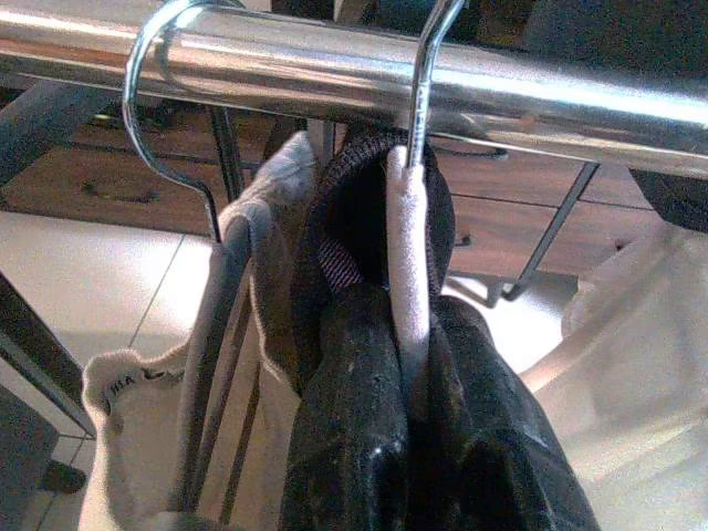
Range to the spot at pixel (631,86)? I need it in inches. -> 3.7 in
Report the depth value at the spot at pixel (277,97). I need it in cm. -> 10.4 cm
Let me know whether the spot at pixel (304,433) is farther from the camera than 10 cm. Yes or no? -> No
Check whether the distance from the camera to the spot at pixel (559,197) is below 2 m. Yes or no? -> Yes
